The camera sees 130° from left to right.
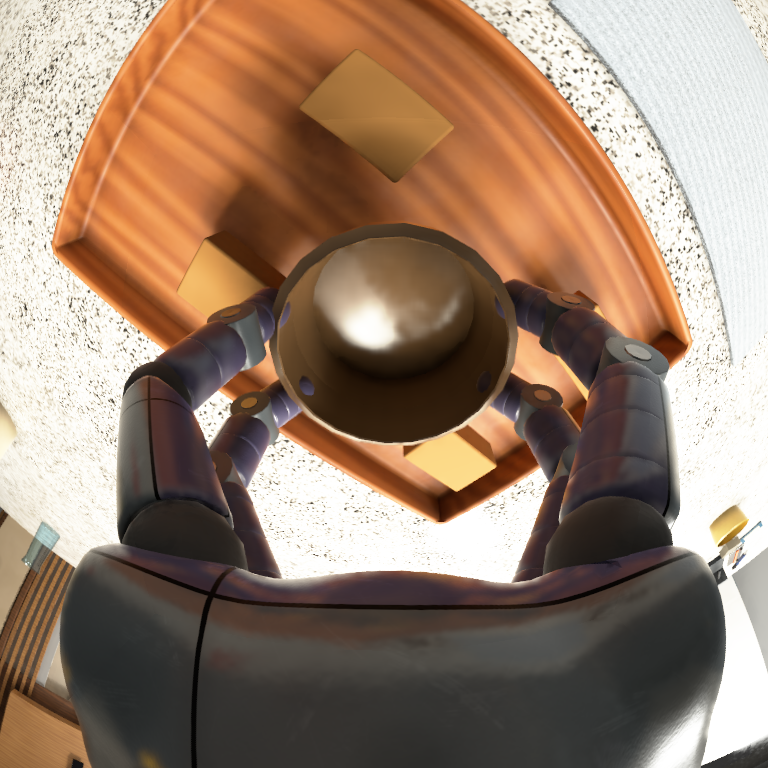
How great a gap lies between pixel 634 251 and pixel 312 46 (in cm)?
25.7

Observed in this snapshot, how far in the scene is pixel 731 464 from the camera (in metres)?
0.348

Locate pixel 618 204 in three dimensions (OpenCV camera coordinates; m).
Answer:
(0.149, -0.114, 0.159)

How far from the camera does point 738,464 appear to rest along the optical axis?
1.149 feet

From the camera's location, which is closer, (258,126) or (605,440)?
(605,440)

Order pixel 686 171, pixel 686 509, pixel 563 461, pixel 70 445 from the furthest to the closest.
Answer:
pixel 686 509 → pixel 70 445 → pixel 686 171 → pixel 563 461

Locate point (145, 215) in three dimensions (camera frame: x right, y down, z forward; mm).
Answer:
(-177, -125, 187)

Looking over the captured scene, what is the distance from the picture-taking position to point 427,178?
0.180m

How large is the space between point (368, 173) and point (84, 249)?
241mm

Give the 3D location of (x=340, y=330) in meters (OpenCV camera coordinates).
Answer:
(-0.024, -0.029, 0.182)

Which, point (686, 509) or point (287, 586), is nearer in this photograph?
point (287, 586)

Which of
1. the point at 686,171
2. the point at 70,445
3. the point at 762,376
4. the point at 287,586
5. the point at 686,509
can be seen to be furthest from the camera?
the point at 686,509

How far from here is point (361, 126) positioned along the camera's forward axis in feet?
0.391

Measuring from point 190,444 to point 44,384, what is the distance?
47.4 cm

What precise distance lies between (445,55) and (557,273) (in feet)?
0.539

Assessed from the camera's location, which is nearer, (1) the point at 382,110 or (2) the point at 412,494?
(1) the point at 382,110

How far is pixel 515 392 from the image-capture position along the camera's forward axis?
5.60 inches

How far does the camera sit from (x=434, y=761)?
1.3 centimetres

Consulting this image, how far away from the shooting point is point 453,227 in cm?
19.7

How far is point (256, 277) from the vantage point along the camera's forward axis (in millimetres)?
162

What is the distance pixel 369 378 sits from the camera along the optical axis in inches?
7.73

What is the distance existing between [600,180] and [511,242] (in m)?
0.076

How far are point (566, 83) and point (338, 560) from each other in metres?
0.591
